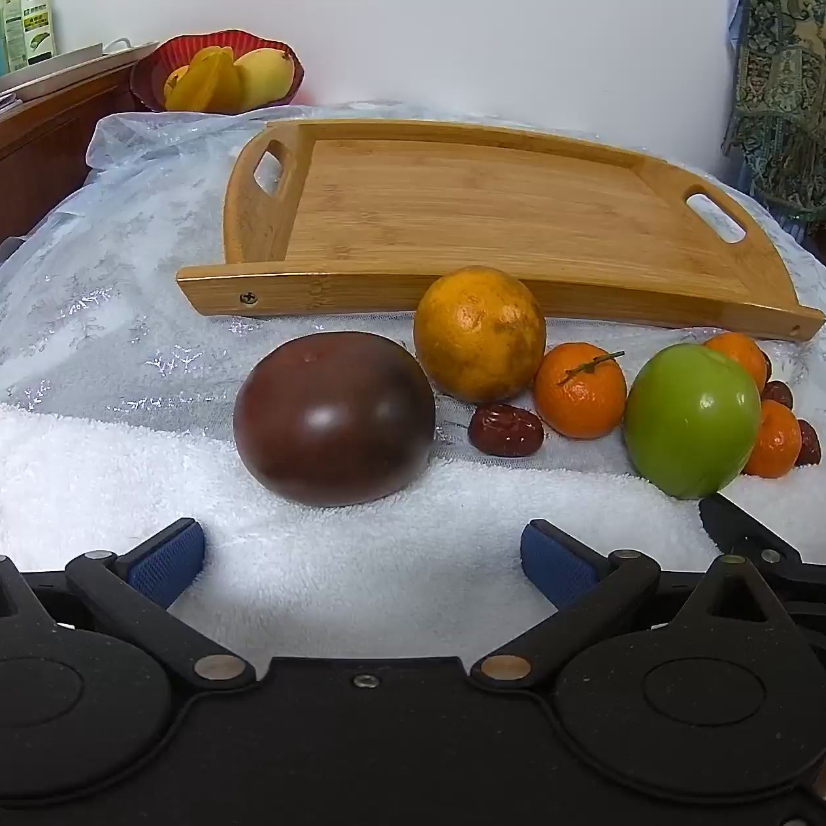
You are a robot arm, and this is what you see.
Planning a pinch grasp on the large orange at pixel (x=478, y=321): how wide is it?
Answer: 51 millimetres
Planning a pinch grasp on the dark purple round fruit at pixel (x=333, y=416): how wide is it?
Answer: 63 millimetres
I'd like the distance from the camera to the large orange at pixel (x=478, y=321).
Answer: 171 millimetres
